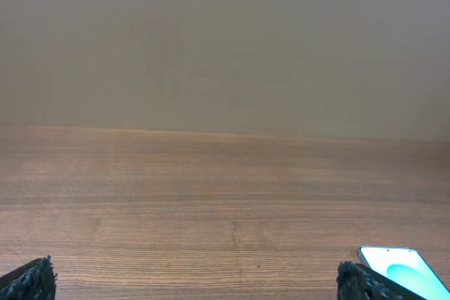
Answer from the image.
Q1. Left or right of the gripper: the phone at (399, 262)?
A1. Right.

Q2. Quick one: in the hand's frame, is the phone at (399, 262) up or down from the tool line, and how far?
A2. Down: 16.8 centimetres.

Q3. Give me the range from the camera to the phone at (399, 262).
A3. 33.5 centimetres.

